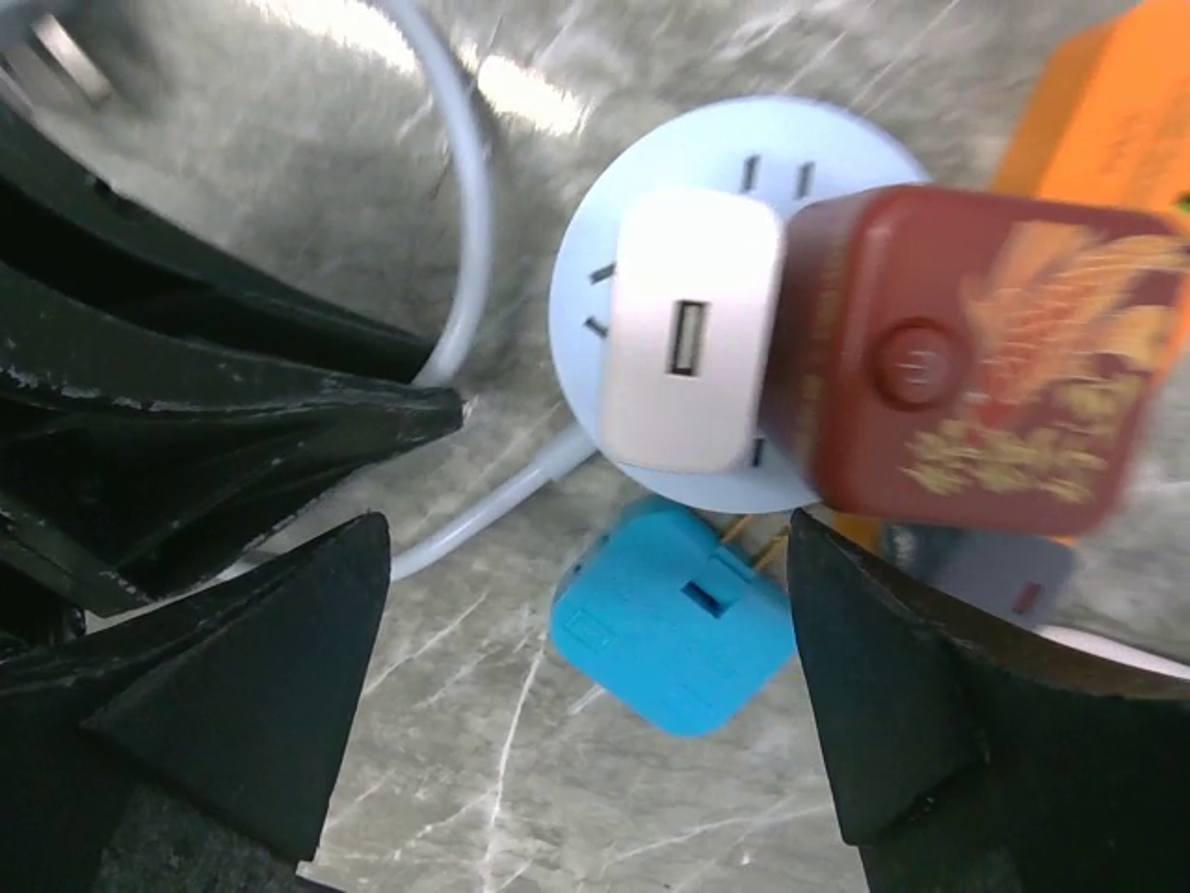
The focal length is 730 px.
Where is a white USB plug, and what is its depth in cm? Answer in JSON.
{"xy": [700, 252], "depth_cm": 11.7}
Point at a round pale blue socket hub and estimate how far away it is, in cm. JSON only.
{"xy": [791, 153], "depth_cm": 16.7}
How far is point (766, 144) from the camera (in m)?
0.17
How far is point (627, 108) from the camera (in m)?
0.19
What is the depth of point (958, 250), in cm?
11.6
